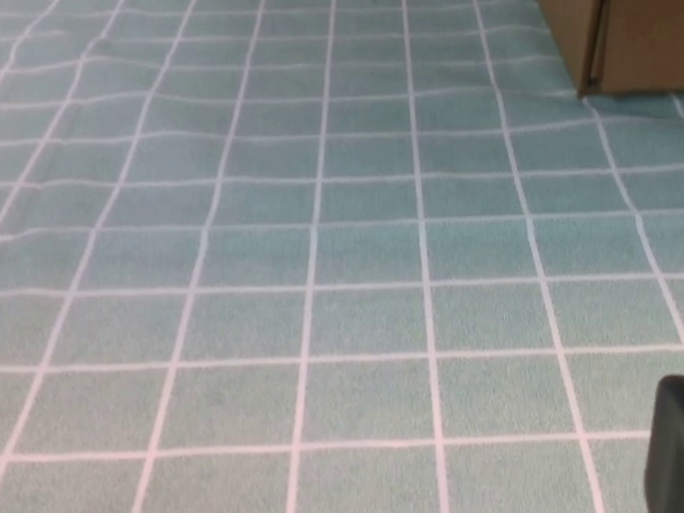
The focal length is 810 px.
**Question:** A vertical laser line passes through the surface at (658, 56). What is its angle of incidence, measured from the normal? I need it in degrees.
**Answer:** 86°.

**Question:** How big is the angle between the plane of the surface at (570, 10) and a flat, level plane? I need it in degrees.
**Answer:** 90°.

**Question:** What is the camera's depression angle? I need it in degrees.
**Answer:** 40°.

